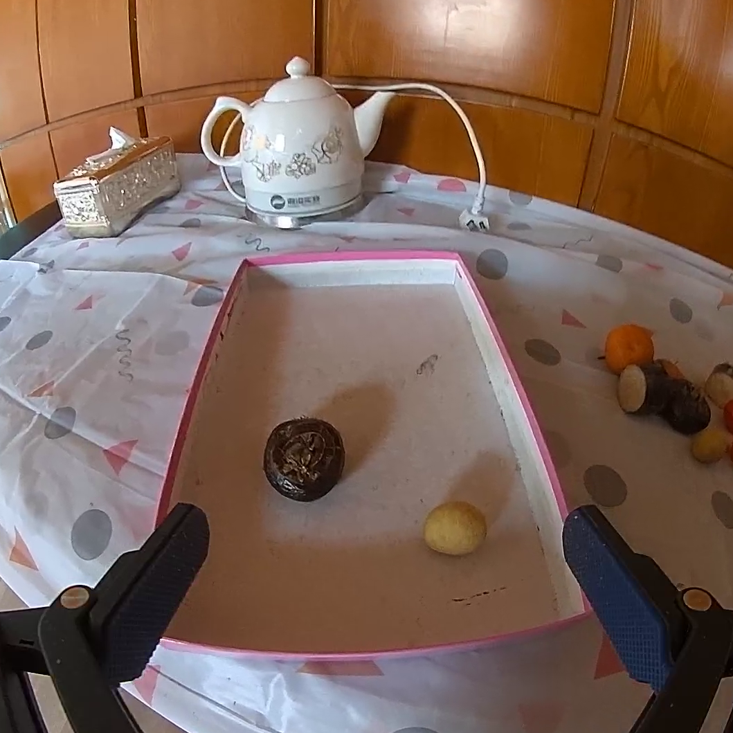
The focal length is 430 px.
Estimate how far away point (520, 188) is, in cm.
50.7
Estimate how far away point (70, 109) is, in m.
0.593
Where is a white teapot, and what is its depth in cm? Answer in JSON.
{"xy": [302, 153], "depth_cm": 40.3}
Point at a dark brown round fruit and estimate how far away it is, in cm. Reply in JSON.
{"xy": [305, 456], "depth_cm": 20.5}
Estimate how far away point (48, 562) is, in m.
0.180
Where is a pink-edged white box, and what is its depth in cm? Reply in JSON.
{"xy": [386, 347], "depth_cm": 30.2}
